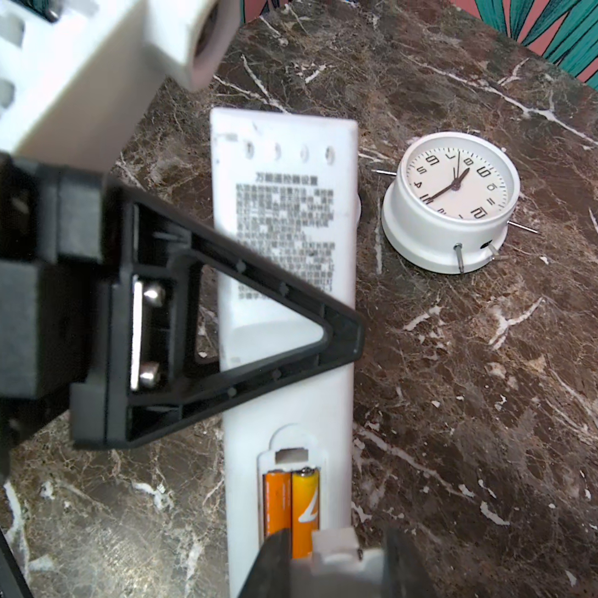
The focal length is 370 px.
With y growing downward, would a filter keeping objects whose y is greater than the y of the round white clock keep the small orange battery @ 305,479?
yes
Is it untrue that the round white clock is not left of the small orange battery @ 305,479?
no
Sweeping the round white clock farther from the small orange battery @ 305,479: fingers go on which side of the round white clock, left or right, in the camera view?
left
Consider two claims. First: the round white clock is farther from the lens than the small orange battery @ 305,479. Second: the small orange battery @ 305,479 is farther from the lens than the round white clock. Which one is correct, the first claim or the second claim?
the first claim
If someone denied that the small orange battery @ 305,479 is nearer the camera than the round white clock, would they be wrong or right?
wrong
